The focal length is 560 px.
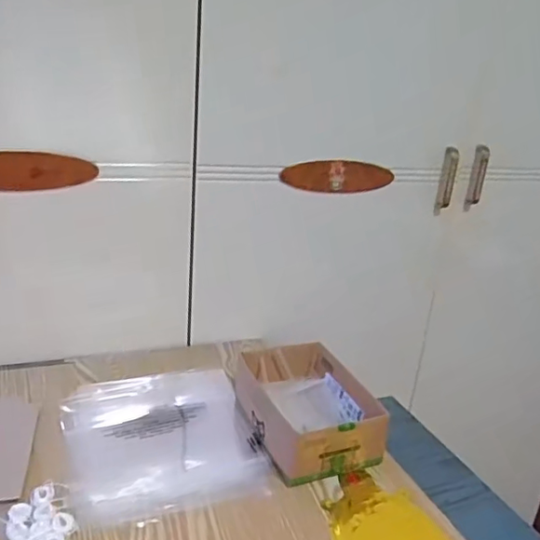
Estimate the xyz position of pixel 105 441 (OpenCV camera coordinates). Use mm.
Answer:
(-192, 201, 649)

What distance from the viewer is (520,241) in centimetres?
130.4

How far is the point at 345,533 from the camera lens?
555mm

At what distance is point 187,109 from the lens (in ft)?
2.560

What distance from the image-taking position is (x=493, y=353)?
56.81 inches

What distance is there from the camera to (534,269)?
4.299 feet

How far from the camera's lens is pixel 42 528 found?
20.35 inches

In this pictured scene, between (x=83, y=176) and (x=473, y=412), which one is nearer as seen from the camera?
(x=83, y=176)

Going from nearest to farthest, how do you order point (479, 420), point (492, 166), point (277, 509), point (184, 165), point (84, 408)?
point (277, 509) → point (84, 408) → point (184, 165) → point (492, 166) → point (479, 420)

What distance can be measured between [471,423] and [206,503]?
1.125 m

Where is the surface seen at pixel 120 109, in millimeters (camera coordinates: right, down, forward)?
(-204, -219, 766)

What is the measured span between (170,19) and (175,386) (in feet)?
1.611

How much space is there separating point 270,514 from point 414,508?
0.503 ft

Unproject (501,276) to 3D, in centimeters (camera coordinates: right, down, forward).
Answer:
(56.3, 1.5, 135.9)

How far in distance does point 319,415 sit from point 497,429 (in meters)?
0.988

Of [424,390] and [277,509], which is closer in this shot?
[277,509]

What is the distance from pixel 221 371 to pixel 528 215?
2.774 ft

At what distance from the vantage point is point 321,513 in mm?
579

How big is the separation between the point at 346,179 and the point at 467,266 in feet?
2.098

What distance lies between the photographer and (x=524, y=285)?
134.5cm

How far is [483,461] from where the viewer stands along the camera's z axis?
1518mm

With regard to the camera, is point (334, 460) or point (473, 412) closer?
point (334, 460)

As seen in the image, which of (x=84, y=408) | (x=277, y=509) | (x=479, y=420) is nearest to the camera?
(x=277, y=509)
